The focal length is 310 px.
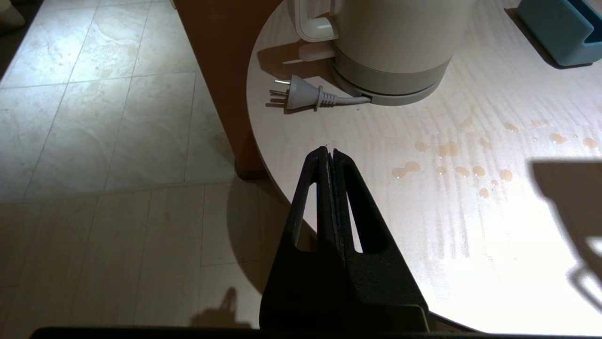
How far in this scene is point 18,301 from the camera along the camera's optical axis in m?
0.962

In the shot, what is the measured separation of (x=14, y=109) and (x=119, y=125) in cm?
49.9

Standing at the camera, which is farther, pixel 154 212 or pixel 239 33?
pixel 154 212

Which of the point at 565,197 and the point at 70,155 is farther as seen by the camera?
the point at 70,155

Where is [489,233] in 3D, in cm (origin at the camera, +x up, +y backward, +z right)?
(-5.7, -28.1, 17.0)

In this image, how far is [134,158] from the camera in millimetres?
1176

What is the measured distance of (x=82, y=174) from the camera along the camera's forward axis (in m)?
1.147

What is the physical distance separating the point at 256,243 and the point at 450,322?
0.835 meters

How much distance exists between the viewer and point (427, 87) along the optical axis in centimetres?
34.4

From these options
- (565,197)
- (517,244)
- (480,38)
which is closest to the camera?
(517,244)

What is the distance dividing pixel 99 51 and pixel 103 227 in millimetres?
910

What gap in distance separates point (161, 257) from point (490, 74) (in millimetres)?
1024

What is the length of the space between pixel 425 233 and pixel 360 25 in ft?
0.663

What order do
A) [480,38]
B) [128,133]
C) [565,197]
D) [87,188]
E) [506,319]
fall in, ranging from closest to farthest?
[506,319] → [565,197] → [480,38] → [87,188] → [128,133]

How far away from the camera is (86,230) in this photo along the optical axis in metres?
1.050

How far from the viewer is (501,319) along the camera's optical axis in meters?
0.246

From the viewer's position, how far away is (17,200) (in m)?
1.112

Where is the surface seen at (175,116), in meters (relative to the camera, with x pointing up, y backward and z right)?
(0.231, -1.268, -0.533)

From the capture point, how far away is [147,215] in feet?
3.510

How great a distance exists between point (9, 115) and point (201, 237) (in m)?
1.046

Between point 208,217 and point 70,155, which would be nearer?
point 208,217

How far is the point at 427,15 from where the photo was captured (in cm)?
26.2

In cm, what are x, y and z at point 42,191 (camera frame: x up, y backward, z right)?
(-7.5, -112.3, -97.5)
